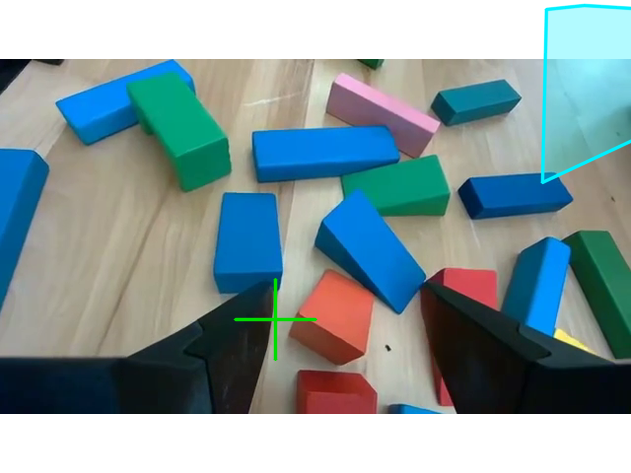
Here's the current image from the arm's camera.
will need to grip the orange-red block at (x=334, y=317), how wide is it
Probably around 0.028 metres.
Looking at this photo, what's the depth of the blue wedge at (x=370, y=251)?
0.163 metres, roughly.
